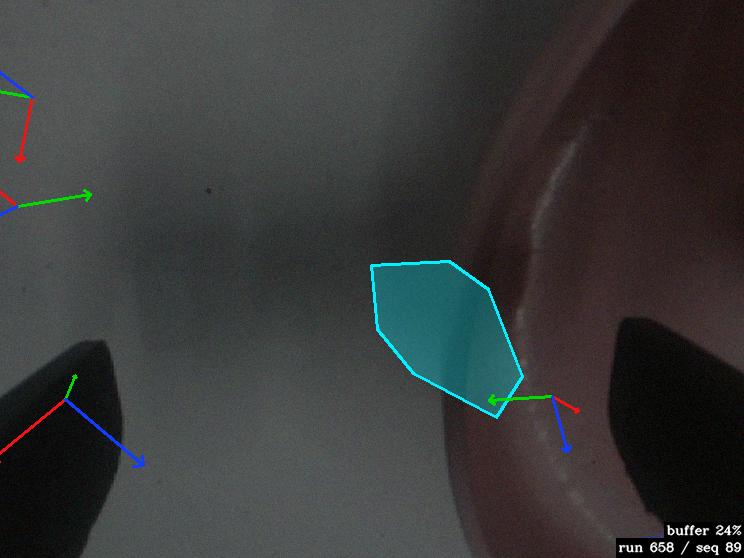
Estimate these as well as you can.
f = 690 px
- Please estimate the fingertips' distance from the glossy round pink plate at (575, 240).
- About 5.0 centimetres from the glossy round pink plate at (575, 240).
